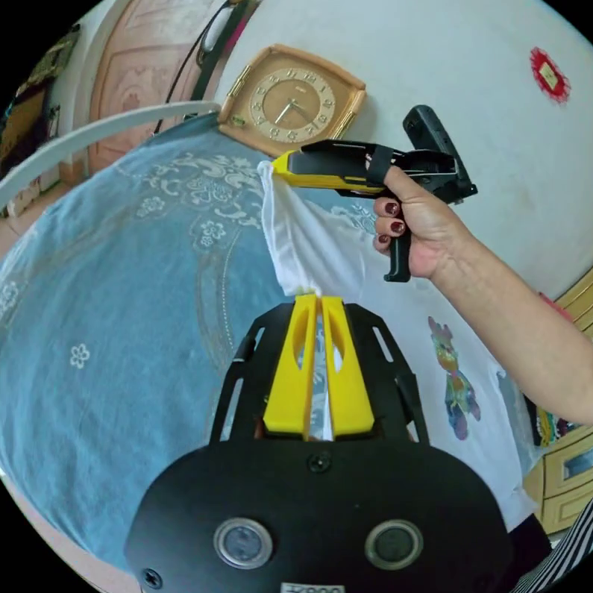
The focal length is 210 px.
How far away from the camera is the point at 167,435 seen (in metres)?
0.17

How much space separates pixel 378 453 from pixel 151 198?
19.43 inches

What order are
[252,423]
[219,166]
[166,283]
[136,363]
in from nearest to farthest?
[252,423]
[136,363]
[166,283]
[219,166]

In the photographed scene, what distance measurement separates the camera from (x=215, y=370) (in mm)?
231

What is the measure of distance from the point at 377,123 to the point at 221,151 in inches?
22.91

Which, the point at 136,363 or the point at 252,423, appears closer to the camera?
the point at 252,423

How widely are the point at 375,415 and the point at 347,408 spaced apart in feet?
0.03

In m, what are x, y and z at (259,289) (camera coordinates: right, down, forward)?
(-0.058, -0.012, 0.325)

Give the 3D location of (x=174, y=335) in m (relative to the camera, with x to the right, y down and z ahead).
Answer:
(-0.153, 0.046, 0.235)

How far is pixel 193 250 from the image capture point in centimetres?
31.6

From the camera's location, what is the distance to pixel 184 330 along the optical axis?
24.3 centimetres

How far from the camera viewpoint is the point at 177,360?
22.0cm

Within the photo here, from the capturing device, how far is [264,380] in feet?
0.24

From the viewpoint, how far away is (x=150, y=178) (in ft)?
1.22

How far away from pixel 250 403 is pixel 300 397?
18mm

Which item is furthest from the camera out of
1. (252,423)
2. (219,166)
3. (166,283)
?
(219,166)

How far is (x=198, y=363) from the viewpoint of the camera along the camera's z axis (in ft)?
0.75

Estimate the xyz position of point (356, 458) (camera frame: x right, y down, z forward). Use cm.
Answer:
(1.5, 4.4, 4.5)

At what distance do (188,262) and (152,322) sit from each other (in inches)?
4.36

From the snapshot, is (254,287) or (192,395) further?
(254,287)

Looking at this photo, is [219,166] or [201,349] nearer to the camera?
[201,349]

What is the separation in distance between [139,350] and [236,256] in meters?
0.21

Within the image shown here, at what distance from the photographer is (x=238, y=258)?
345 mm
